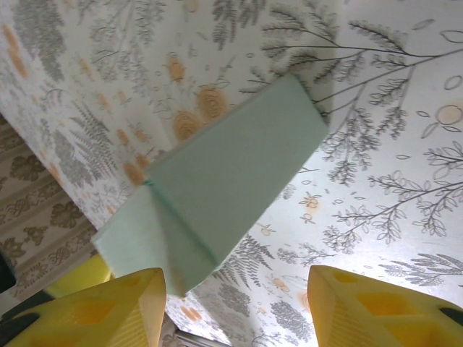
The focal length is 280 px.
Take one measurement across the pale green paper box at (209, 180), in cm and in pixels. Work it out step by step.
Physical span ≈ 4.4 cm
Endpoints: (173, 150), (256, 219)
Span in pixels = sqrt((256 - 173)^2 + (219 - 150)^2) = 108 px
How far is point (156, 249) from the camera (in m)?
0.11
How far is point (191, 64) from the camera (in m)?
0.19
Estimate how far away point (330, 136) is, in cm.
15.9
